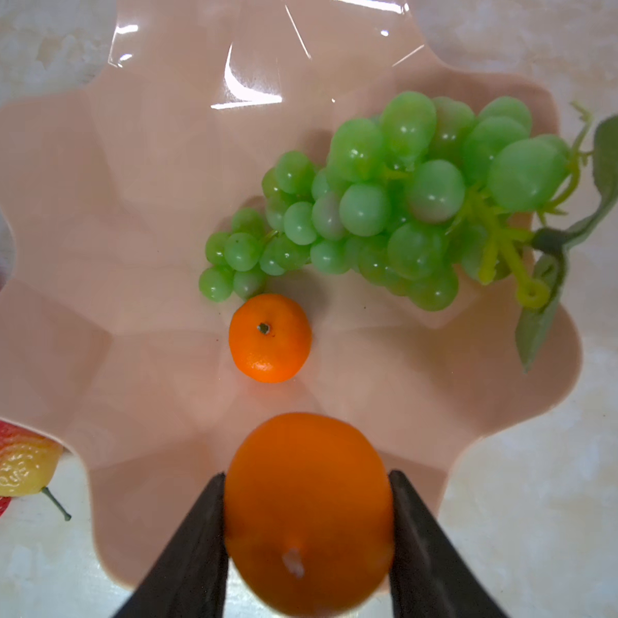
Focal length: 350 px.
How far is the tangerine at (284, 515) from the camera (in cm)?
8.1
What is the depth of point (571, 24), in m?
0.218
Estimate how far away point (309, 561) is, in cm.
7.2
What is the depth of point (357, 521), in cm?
7.5
